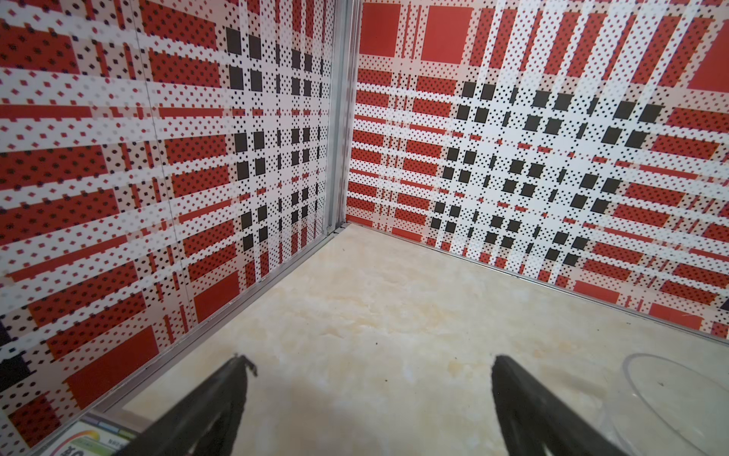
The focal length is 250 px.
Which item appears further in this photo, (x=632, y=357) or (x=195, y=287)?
(x=195, y=287)

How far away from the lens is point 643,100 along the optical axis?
36.2cm

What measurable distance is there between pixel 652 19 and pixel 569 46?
0.087 metres

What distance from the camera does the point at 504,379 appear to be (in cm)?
8.7

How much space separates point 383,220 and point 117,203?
438 millimetres

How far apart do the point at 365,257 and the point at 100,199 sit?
327mm

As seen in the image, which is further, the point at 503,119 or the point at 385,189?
the point at 385,189

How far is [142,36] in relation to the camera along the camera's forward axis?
20.8 cm

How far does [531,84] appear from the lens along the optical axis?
1.316 ft

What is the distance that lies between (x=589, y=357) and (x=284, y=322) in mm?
376

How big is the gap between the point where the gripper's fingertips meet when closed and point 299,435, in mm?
164

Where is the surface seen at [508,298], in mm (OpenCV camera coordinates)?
(218, 107, 399)

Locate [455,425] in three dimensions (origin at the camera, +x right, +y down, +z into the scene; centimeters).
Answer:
(7.7, 16.6, 22.8)

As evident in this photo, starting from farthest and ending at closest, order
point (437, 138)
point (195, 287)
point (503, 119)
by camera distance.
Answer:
point (437, 138), point (503, 119), point (195, 287)

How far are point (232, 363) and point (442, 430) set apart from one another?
21.3 cm

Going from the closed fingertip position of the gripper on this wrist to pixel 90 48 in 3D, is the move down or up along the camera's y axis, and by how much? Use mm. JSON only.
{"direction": "up", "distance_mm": 170}

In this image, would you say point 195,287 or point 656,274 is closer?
point 195,287

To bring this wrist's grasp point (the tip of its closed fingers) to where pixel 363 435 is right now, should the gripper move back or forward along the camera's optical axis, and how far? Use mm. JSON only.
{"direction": "forward", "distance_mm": 116}

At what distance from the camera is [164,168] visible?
251 millimetres

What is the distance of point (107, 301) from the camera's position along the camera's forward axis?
237 mm

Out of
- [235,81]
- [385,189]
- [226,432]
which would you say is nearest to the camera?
[226,432]

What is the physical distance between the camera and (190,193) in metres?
0.283

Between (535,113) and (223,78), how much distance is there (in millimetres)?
450

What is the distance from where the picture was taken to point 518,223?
485mm

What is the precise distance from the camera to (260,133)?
350mm

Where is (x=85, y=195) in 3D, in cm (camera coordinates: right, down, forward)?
(-22.5, -2.2, 20.3)

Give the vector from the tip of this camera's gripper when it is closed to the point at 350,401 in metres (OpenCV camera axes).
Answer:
(-0.017, 0.100, 0.139)
